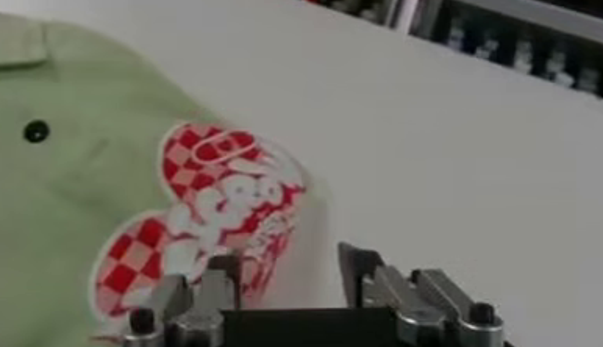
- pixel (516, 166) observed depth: 16.2 inches
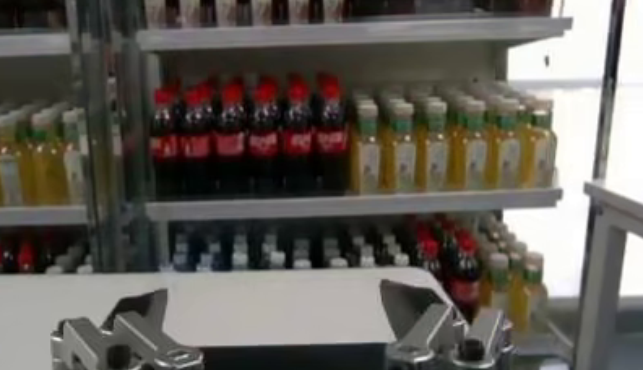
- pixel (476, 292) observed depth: 47.7 inches
